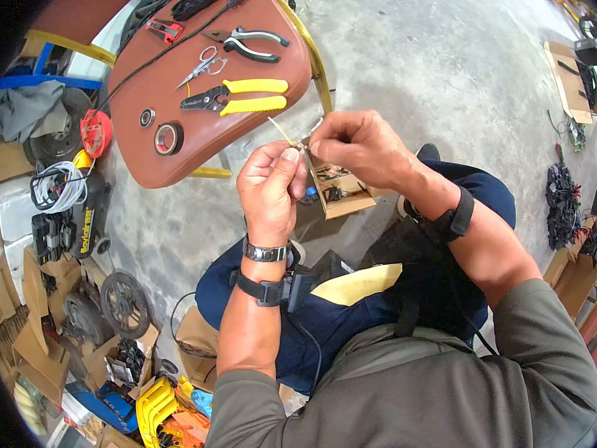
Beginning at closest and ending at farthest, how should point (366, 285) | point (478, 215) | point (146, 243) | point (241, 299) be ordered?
point (478, 215)
point (241, 299)
point (366, 285)
point (146, 243)

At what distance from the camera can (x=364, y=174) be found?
227 mm

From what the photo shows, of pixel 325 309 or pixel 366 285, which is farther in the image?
pixel 366 285

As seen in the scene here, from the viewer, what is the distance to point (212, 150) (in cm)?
34.2

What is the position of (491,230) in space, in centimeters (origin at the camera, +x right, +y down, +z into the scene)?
(23.0, 0.6, 20.3)

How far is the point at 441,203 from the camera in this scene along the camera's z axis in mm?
219

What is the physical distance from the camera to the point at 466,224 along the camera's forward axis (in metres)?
0.210

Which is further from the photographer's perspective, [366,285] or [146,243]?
[146,243]

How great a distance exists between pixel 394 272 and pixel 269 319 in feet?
1.140

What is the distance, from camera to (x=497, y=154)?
0.601 meters

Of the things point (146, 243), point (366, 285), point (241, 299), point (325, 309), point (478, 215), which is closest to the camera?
point (478, 215)

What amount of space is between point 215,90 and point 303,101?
1.604 feet

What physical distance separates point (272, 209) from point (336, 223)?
0.547 metres

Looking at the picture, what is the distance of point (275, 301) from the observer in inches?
11.42

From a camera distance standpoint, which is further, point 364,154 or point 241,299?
point 241,299

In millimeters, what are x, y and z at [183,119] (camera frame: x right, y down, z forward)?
(-179, -159, 292)

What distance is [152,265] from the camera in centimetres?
96.4

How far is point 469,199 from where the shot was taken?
213 mm

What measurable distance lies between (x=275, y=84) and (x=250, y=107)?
45 millimetres

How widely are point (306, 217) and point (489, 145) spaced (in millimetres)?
760

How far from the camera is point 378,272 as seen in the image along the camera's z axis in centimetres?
52.7

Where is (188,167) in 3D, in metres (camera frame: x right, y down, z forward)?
(-0.188, -0.096, 0.349)

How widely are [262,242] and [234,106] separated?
18.7 centimetres
